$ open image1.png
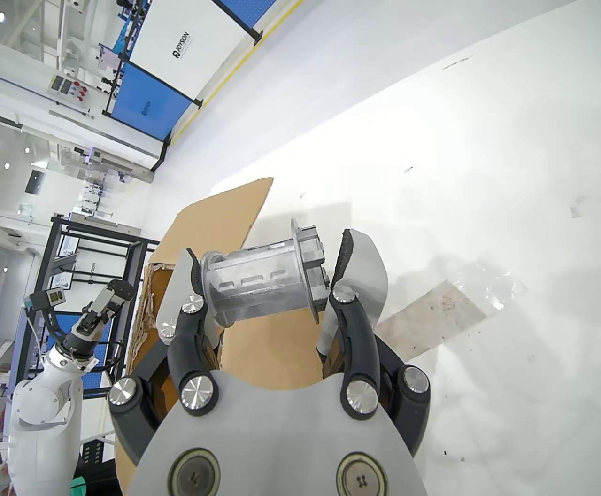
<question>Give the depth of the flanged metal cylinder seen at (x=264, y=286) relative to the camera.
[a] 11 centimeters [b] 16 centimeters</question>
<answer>a</answer>
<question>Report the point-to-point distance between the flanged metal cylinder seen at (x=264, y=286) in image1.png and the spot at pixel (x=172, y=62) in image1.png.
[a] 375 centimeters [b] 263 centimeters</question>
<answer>a</answer>
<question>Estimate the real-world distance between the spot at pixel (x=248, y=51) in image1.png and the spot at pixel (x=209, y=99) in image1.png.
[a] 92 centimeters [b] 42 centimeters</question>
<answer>a</answer>
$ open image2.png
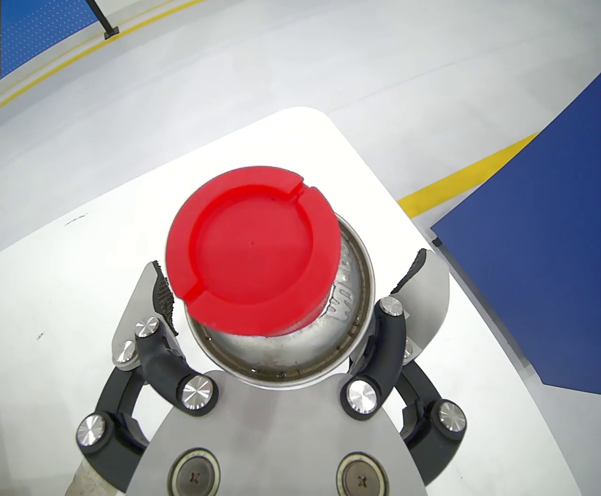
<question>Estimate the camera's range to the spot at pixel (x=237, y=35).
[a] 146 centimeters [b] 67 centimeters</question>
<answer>a</answer>
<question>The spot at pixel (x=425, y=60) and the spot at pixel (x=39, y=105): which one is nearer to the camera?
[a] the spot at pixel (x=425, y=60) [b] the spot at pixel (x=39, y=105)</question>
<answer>a</answer>
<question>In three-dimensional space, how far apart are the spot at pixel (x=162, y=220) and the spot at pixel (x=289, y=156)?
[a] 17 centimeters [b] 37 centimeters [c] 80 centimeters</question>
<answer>a</answer>
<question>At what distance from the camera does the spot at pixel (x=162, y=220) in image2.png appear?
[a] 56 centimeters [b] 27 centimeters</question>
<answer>b</answer>
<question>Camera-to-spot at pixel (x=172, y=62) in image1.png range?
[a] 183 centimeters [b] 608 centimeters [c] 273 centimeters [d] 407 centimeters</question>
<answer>c</answer>
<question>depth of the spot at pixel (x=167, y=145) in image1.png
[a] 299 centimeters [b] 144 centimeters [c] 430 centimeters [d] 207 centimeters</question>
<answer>c</answer>
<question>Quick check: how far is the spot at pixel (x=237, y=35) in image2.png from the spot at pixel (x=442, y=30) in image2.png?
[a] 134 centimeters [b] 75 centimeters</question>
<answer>a</answer>
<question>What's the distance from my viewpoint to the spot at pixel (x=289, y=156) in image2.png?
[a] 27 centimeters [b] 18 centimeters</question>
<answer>a</answer>
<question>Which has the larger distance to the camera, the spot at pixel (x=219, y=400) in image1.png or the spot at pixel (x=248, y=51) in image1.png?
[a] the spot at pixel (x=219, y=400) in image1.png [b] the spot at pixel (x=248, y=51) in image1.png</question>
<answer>b</answer>
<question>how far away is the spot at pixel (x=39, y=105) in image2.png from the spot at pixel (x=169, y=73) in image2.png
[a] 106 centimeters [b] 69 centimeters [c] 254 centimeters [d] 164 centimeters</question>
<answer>a</answer>
